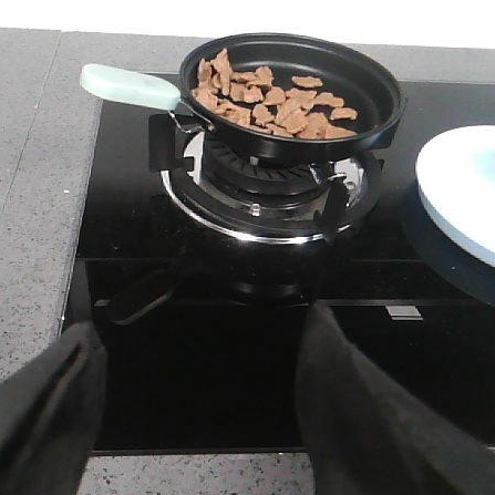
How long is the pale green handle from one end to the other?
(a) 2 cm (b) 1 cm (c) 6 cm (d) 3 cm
(c) 6 cm
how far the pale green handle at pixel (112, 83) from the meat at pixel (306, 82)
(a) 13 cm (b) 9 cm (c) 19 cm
(c) 19 cm
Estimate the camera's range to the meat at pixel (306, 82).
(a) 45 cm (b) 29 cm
(a) 45 cm
